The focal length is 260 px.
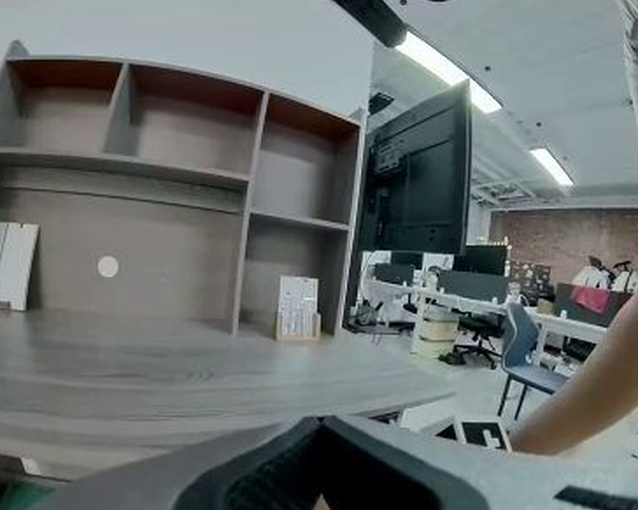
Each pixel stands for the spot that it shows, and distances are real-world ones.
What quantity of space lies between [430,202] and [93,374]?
1.13 meters

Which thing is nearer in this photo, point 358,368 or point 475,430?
point 475,430

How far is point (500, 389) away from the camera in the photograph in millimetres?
1993

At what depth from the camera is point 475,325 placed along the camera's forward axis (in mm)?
2804

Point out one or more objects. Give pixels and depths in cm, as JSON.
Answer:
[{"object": "worktop", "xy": [100, 367], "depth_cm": 28.1}]

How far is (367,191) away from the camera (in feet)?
4.56

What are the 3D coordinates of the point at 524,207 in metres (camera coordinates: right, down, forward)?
(3.793, -0.961, 4.210)

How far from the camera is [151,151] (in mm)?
566

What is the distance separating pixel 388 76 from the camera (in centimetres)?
241.6

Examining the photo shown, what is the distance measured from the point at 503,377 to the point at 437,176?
256.6cm

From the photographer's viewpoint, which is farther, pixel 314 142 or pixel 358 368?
pixel 314 142

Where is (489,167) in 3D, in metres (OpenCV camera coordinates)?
(2.653, -1.422, 3.694)

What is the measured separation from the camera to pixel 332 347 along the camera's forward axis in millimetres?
545

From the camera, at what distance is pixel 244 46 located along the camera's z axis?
0.64m

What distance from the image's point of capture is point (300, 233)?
0.74m

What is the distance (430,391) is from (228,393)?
0.31m

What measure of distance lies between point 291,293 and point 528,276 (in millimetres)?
2402

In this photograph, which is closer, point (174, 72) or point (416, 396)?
point (416, 396)
